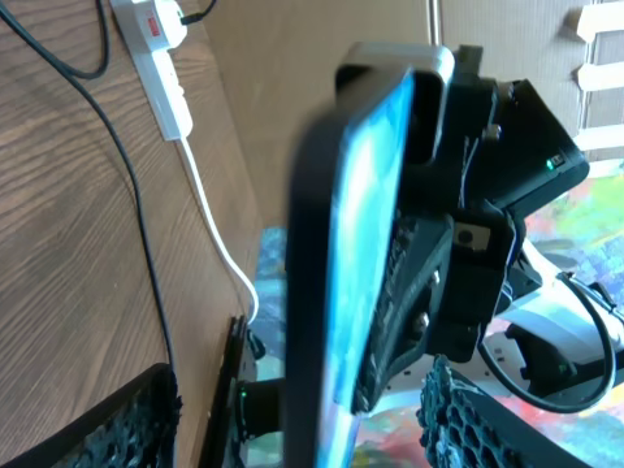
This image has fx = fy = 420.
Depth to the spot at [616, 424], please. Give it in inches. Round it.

59

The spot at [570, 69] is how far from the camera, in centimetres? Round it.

87

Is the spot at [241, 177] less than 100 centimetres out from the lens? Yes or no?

Yes.

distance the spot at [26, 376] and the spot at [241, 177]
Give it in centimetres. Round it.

66

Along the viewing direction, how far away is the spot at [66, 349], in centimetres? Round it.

28

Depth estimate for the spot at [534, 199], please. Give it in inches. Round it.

10

